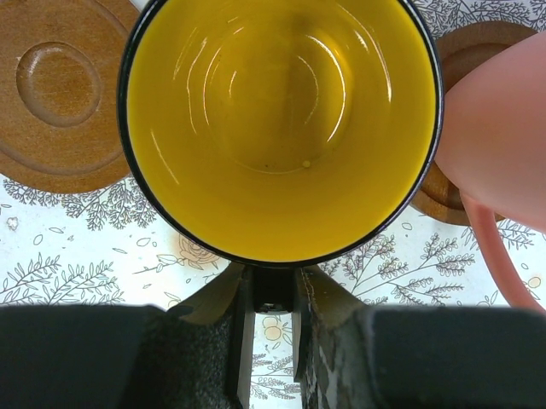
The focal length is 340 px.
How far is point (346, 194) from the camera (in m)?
0.11
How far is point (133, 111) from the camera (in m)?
0.09
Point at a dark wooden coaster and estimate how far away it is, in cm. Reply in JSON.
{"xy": [467, 47], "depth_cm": 17.3}
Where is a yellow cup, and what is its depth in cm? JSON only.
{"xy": [281, 119], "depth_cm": 14.1}
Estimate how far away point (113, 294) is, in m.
0.20
